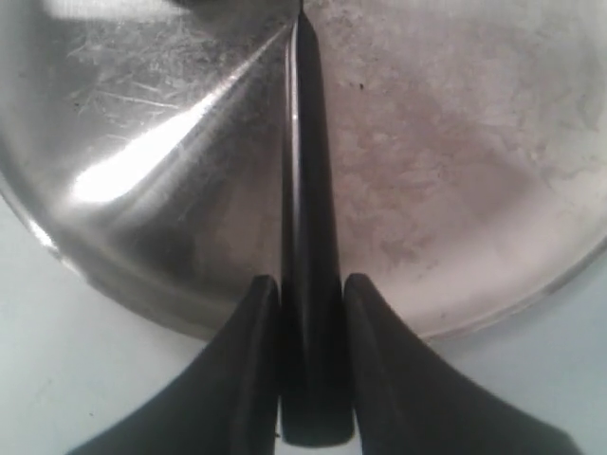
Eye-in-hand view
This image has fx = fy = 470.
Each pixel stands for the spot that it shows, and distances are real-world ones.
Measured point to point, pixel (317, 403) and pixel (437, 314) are six centimetres apart.
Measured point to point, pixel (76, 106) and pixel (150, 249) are six centimetres apart.
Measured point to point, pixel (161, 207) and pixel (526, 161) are thirteen centimetres apart.
